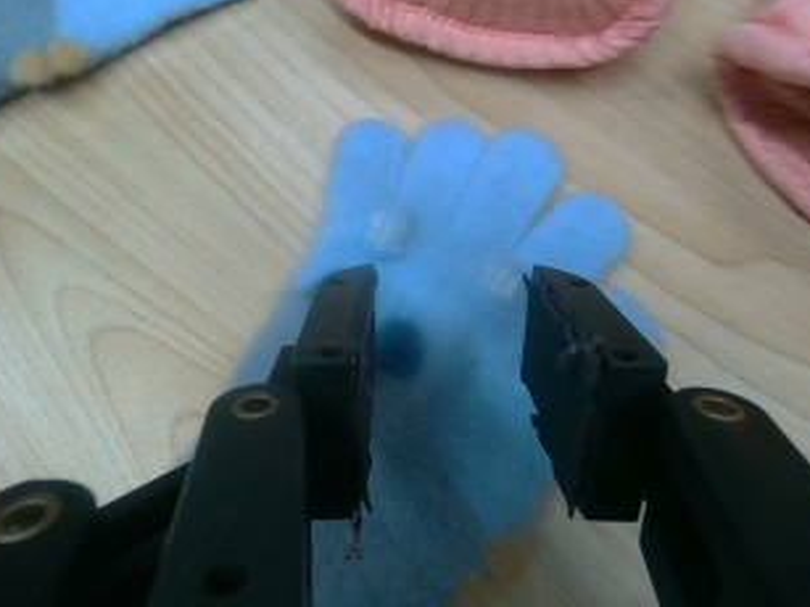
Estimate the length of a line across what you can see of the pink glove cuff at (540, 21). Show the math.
Real size ≈ 7.7 cm
Edge pixels: (365, 21), (658, 21)
Apparent size = 658 - 365 = 293 px
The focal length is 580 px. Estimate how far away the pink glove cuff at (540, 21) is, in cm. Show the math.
Depth = focal length × real size / apparent size = 580 × 7.7 / 293 = 15.2 cm
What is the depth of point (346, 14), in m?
0.177
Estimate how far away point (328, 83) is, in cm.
16.6
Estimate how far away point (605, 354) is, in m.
0.072
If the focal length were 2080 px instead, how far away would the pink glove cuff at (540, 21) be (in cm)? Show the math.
Depth = focal length × real size / apparent size = 2080 × 7.7 / 293 = 54.7 cm
